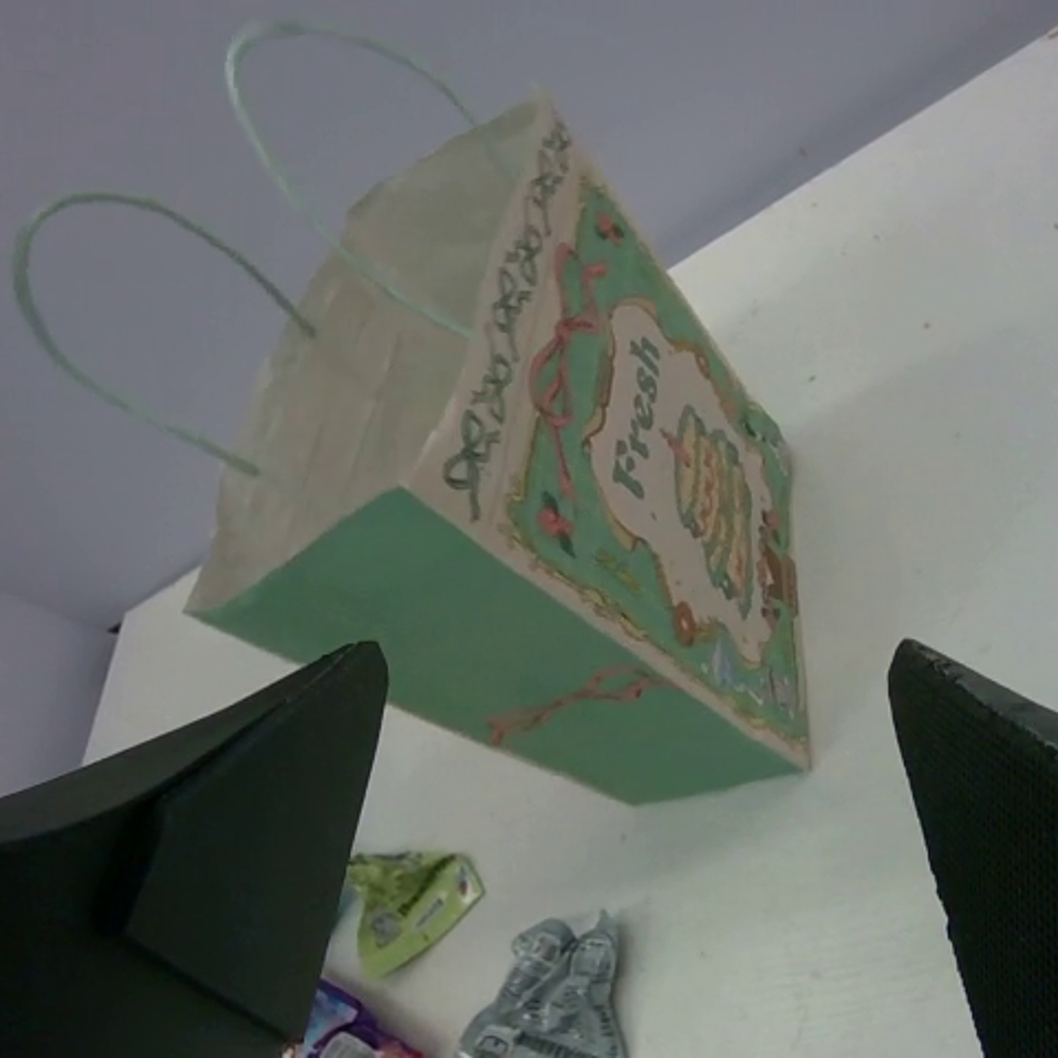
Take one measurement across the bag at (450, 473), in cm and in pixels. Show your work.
True size: about 30.3 cm
Edge pixels: (314, 278), (676, 796)
Apparent size = sqrt((676 - 314)^2 + (796 - 278)^2) = 632 px
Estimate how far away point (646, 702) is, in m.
0.362
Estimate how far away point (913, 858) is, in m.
0.382
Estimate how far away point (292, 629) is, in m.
0.302
